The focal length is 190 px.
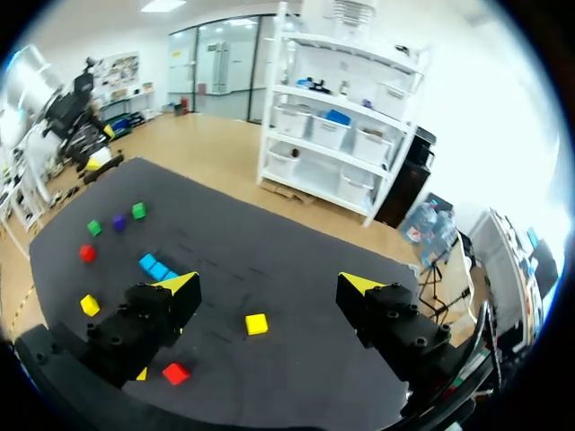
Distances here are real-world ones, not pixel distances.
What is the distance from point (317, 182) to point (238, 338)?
1.64m

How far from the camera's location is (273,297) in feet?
1.14

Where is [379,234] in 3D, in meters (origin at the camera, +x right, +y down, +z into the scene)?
(0.986, 0.245, 1.580)

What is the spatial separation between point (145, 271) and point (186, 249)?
0.11 meters

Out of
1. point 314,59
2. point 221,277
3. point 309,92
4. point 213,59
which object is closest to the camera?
point 221,277

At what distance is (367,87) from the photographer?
1327 mm

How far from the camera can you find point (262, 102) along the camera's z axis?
10.440 feet

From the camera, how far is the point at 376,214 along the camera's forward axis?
5.530 ft

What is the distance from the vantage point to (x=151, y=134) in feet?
8.98

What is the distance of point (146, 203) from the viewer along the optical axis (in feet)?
1.60

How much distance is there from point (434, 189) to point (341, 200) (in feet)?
4.01

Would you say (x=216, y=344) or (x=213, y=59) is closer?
(x=216, y=344)

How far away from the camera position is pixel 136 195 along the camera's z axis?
0.50 m

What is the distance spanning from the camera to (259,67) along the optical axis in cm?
269.9

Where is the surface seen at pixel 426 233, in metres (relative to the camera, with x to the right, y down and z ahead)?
(1.479, 0.237, 1.406)

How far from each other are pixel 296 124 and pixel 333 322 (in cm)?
141.8

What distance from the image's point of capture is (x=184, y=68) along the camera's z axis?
9.905 ft

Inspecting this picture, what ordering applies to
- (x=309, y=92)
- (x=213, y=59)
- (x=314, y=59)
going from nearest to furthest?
(x=309, y=92) < (x=314, y=59) < (x=213, y=59)

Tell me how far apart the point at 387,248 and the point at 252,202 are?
1307 millimetres

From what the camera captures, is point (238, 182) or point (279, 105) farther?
point (238, 182)

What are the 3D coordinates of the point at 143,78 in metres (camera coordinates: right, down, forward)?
(-2.923, -2.905, 2.689)

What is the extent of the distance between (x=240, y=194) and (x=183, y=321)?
173.4cm

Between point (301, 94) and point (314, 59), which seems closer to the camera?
point (301, 94)
